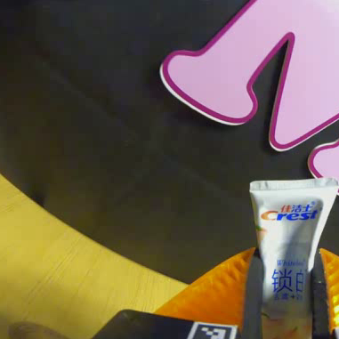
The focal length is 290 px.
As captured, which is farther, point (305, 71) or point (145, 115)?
point (145, 115)

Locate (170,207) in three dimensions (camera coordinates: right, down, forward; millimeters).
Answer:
(-1, 55, 376)

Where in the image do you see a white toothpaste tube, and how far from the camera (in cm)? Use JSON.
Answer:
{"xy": [288, 261], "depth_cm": 12.0}

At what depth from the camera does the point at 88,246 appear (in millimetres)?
477

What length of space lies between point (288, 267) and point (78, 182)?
33.3 cm

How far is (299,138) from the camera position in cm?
30.2

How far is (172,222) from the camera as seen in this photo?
389 millimetres

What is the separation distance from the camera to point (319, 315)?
78 millimetres

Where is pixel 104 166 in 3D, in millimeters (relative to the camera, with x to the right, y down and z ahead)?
(-87, -1, 371)

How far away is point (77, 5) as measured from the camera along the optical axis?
283 millimetres

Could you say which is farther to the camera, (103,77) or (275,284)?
(103,77)

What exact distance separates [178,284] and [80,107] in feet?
1.204

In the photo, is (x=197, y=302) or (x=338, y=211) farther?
(x=338, y=211)

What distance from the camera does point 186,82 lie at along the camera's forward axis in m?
0.296

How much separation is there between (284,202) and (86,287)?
0.378 meters

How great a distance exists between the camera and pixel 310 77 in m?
0.271

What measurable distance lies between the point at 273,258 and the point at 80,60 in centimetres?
31.0

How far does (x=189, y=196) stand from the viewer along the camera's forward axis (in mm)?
363
